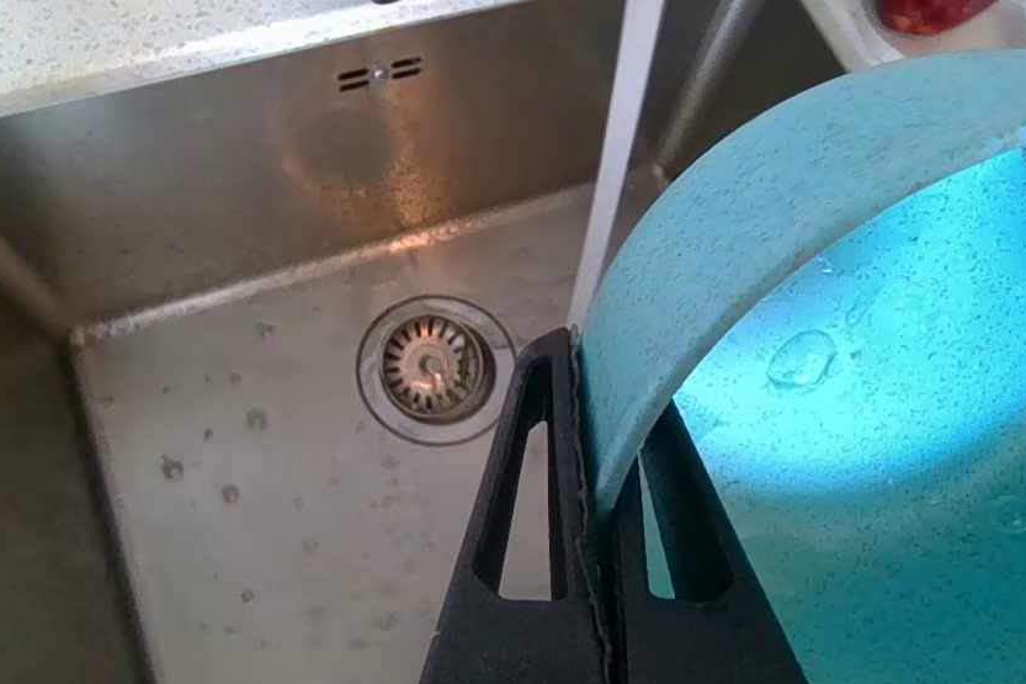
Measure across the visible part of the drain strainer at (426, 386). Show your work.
Actual size ≈ 11.0 cm
Endpoints: (410, 439), (455, 299)
Size in pixels = √((455 − 410)² + (439 − 299)²) = 147 px
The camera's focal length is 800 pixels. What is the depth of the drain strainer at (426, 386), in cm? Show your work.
Depth = focal length × actual size ÷ size in pixels = 800 × 11.0 ÷ 147 = 59.9 cm
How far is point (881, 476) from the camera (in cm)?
15.6
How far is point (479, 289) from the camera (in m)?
0.599
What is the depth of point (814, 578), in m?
0.152
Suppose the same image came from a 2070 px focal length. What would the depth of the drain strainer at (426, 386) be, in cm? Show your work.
Depth = focal length × actual size ÷ size in pixels = 2070 × 11.0 ÷ 147 = 154.9 cm
